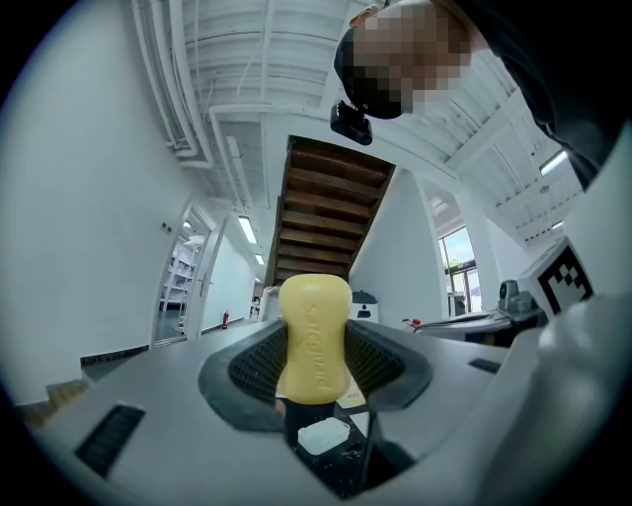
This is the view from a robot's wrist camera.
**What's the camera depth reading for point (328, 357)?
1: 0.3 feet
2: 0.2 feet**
1: 0.3 feet

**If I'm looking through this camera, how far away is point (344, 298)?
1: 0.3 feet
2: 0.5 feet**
1: 0.3 feet

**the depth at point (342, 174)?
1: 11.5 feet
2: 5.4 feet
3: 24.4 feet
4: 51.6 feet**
2: 5.4 feet

